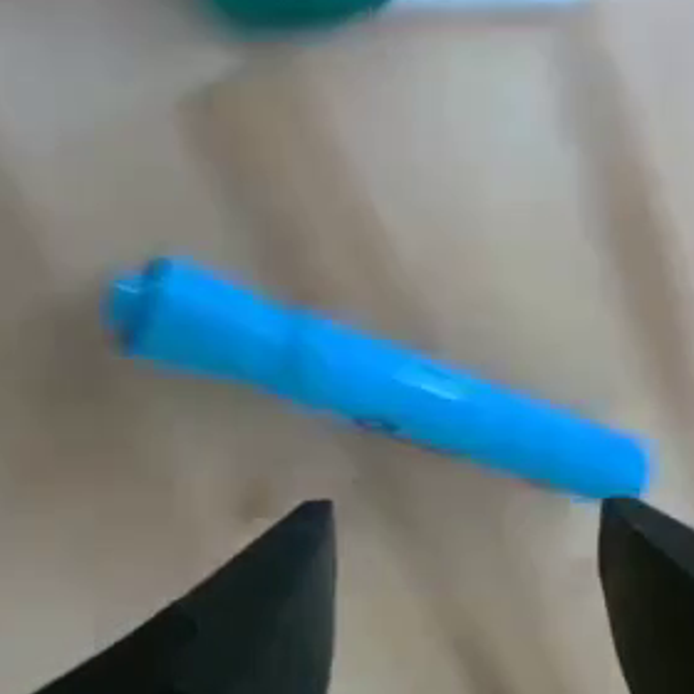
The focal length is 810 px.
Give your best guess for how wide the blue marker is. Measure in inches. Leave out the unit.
0.7
